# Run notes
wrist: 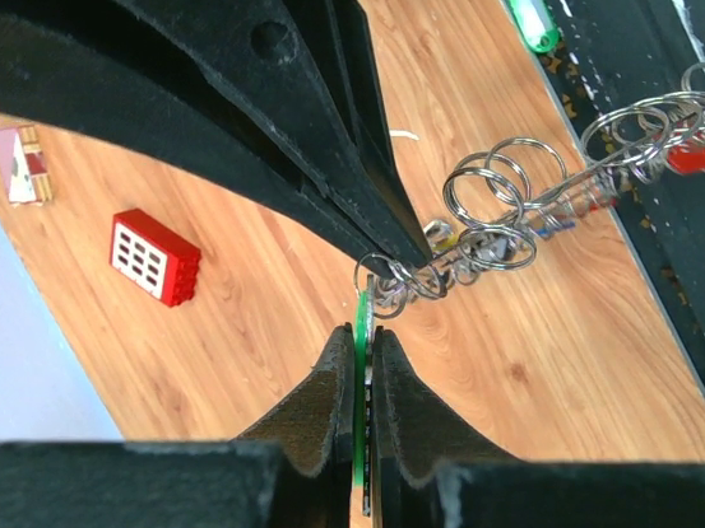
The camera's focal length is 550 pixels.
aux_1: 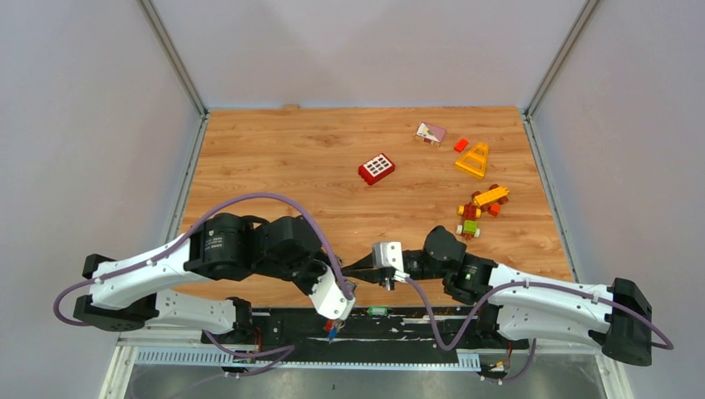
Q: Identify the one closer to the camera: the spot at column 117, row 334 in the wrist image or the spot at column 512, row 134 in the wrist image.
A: the spot at column 512, row 134 in the wrist image
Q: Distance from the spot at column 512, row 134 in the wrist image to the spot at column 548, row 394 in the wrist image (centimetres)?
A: 20.1 cm
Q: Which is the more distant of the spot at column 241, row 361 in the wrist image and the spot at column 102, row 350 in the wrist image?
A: the spot at column 102, row 350 in the wrist image
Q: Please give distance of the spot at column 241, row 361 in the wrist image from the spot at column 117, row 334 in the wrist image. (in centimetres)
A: 20.6 cm
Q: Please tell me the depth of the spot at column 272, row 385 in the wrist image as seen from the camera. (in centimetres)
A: 58.0 cm
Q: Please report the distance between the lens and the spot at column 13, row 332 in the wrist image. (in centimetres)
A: 73.6 cm
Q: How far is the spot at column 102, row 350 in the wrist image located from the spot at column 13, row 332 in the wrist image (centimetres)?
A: 12.3 cm
